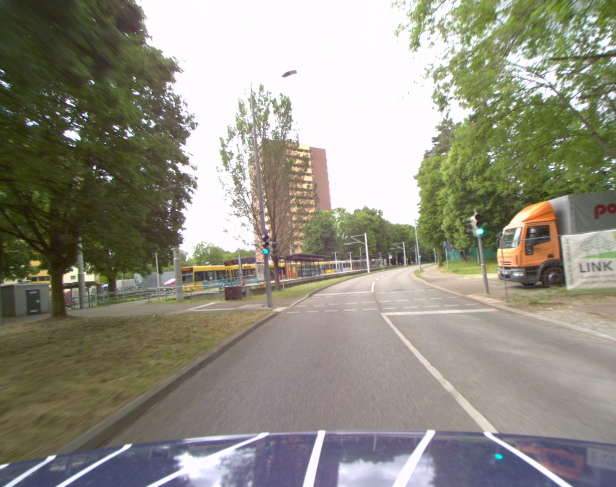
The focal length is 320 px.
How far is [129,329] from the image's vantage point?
937 centimetres

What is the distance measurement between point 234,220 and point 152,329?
12.5 meters

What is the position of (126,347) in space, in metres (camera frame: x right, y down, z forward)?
(-3.79, 2.20, 6.81)

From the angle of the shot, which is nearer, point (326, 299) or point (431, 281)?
point (326, 299)

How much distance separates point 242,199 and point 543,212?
16.8 metres

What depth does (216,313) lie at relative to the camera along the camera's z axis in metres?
13.8

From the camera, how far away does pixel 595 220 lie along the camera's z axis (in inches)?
445

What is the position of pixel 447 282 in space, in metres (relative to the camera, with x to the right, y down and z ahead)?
(8.62, 2.42, 19.39)

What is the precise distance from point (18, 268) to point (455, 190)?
32665mm

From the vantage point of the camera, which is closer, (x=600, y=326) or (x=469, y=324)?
(x=600, y=326)

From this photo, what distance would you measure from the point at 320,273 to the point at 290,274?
386 inches

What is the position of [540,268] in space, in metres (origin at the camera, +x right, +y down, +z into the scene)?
(8.91, 0.95, 11.89)

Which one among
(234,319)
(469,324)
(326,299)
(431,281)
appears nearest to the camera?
(469,324)

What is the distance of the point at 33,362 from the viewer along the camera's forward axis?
6058 millimetres

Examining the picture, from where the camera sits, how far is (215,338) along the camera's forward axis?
7.66m

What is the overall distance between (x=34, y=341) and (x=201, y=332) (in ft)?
13.9

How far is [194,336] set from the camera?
7.76m

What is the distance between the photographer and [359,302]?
1365cm

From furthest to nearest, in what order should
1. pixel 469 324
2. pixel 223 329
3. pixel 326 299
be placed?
pixel 326 299, pixel 223 329, pixel 469 324

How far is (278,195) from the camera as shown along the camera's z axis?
22.1 m

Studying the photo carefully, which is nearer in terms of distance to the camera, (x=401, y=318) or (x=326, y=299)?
(x=401, y=318)

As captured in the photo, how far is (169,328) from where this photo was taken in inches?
363

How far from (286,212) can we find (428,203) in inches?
893
